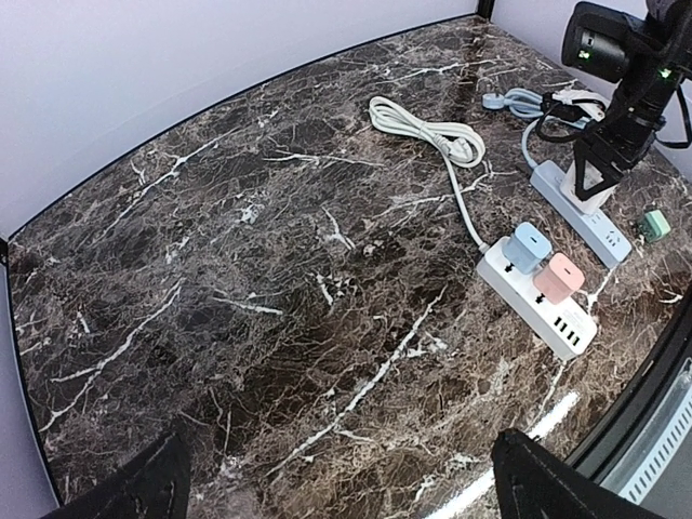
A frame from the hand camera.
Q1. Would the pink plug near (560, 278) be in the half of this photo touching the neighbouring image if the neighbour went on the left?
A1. No.

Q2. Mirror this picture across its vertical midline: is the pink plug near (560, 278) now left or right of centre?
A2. Left.

